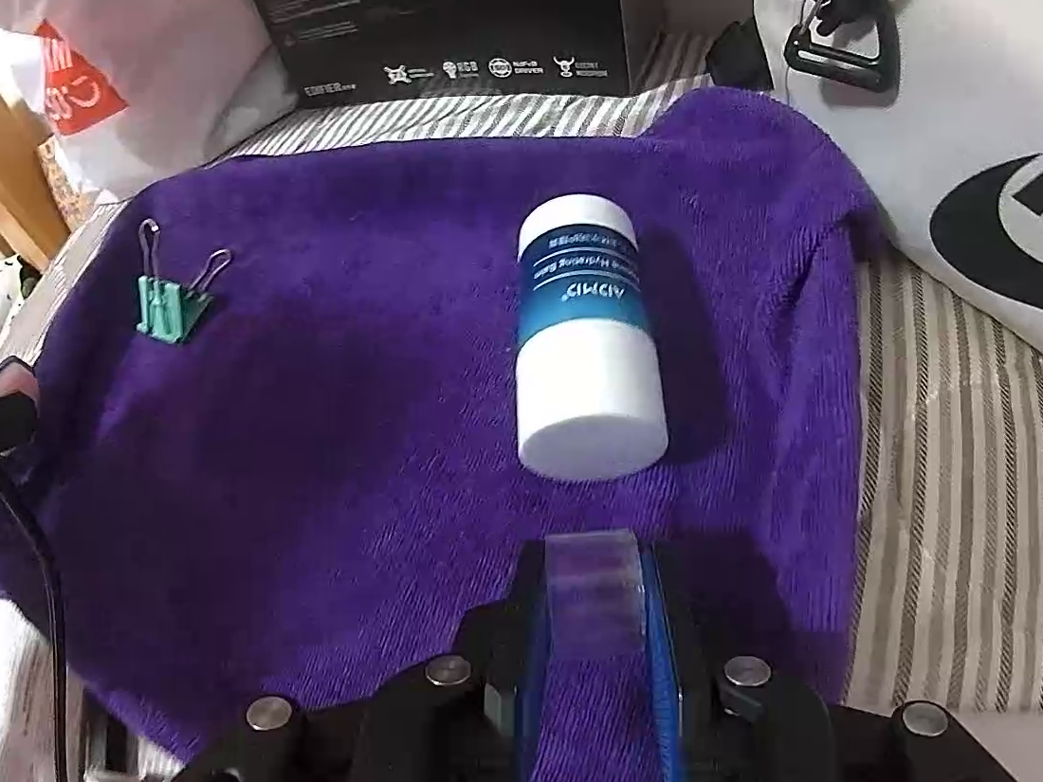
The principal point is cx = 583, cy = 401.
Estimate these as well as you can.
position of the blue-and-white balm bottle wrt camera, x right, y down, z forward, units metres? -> (-0.002, -0.010, 0.132)
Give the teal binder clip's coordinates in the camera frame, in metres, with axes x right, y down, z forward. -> (-0.184, -0.043, 0.201)
